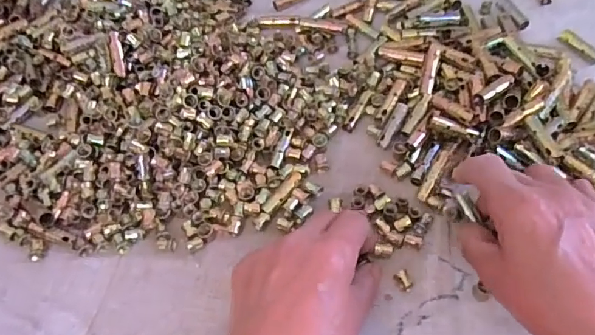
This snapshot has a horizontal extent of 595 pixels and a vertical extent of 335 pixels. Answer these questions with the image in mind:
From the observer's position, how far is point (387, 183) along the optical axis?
1.216 ft

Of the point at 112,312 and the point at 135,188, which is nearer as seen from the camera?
the point at 112,312

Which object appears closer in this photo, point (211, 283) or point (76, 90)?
point (211, 283)

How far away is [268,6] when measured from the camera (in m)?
0.50

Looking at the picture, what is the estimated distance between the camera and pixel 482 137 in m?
0.36

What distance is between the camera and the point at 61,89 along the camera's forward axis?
44.6 cm

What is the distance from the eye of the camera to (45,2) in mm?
518

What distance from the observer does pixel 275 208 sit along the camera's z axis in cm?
36.3

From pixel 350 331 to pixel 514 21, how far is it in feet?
1.09

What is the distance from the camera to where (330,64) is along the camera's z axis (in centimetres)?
43.7

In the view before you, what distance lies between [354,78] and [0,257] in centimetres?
31.3

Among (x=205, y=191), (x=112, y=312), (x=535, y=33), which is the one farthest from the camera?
(x=535, y=33)

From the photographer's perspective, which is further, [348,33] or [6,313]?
[348,33]

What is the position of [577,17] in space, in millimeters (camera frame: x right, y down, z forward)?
(265, -142, 437)

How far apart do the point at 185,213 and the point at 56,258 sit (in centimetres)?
9.8

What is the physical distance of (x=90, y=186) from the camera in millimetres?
383

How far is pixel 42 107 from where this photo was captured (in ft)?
1.45

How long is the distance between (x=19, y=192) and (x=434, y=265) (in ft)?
1.08

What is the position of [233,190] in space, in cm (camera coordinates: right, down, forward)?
(-5.0, 1.8, 37.6)

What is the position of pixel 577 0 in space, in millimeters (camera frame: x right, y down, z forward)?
(271, -162, 446)

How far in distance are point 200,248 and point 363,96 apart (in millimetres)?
186

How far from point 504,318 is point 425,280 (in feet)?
0.18

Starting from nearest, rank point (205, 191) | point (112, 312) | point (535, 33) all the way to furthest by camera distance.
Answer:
point (112, 312)
point (205, 191)
point (535, 33)
